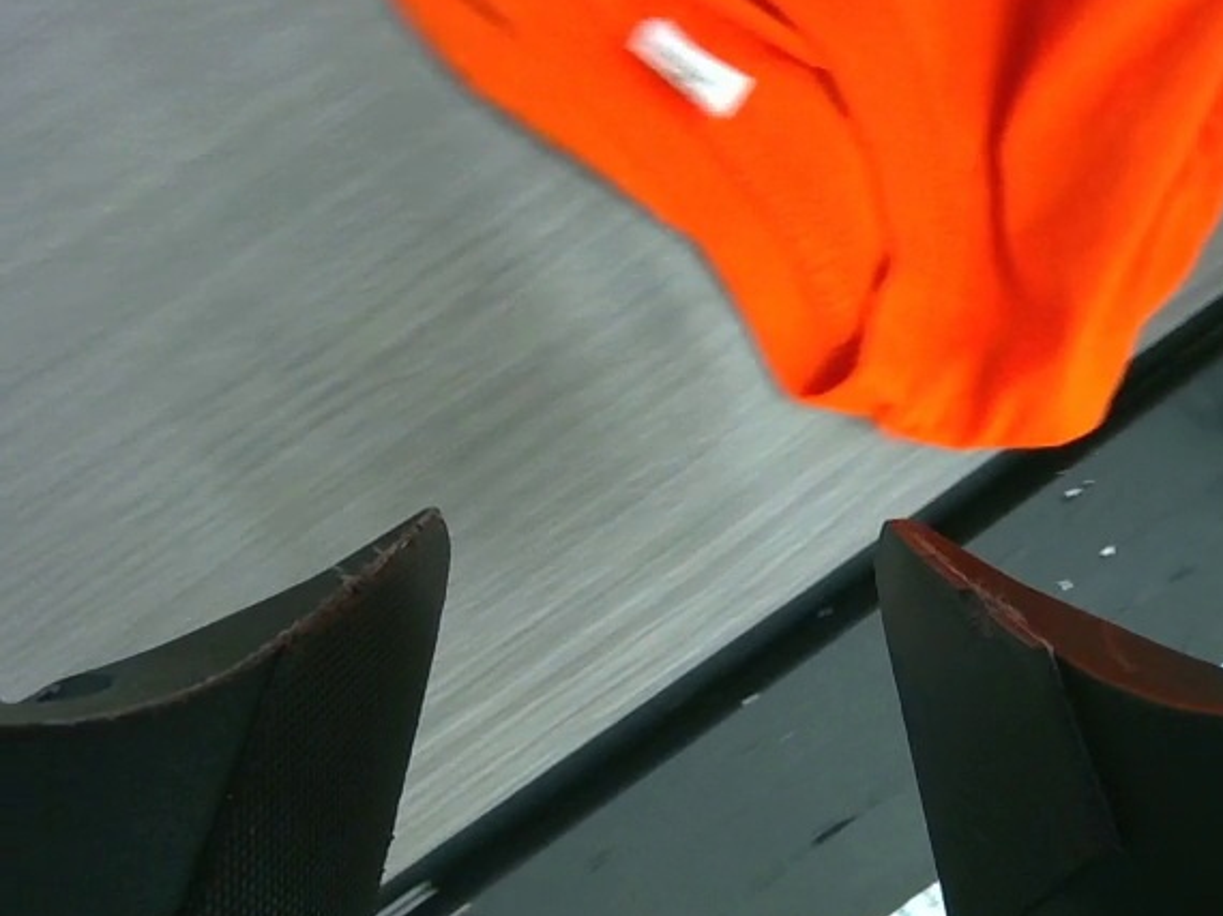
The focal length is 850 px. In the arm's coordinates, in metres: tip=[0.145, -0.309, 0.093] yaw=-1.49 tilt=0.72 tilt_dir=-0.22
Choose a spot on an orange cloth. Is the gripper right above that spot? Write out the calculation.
Orange cloth: pixel (970, 172)
Where the gripper would land: (594, 442)
Offset right in the image ~ 0.103 m
Offset up in the image ~ 0.073 m
Image right, in the arm's axes = (cos(yaw), sin(yaw)) = (cos(-1.49), sin(-1.49)) = (0.081, -0.997)
Image up, in the arm's axes = (-sin(yaw), cos(yaw)) = (0.997, 0.081)
Move = offset right * image right + offset up * image up = 0.103 * (0.081, -0.997) + 0.073 * (0.997, 0.081) = (0.081, -0.097) m
Goal = tip + move = (0.145, -0.309) + (0.081, -0.097) = (0.226, -0.406) m
Length of the move = sqrt(0.081**2 + (-0.097)**2) = 0.126 m
Lined up (within 0.02 m)? 0.126 >= 0.02, so no
